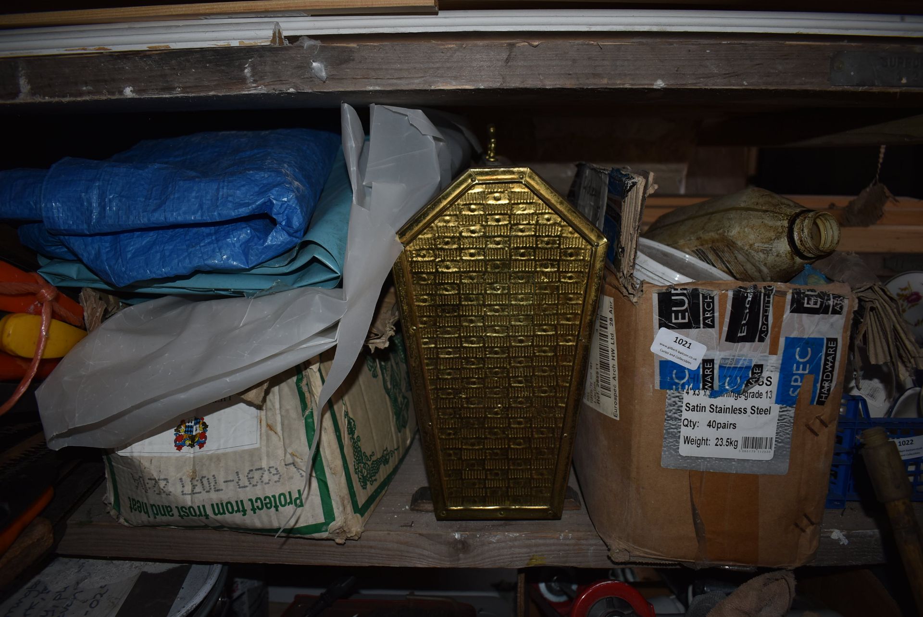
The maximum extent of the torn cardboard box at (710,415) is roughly 0.304 m.
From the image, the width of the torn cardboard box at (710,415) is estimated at 0.209 m.
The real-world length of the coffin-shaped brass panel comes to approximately 0.293 m.
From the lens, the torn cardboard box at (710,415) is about 0.483 m away.
